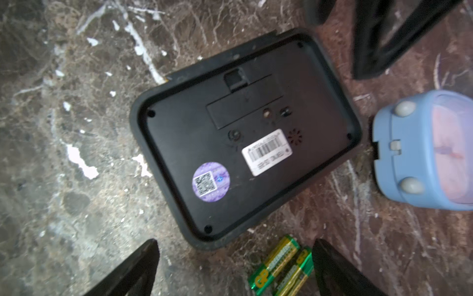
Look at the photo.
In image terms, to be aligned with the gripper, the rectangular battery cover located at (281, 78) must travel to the left.
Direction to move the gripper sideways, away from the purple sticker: right.
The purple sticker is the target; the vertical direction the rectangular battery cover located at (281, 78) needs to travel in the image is down.
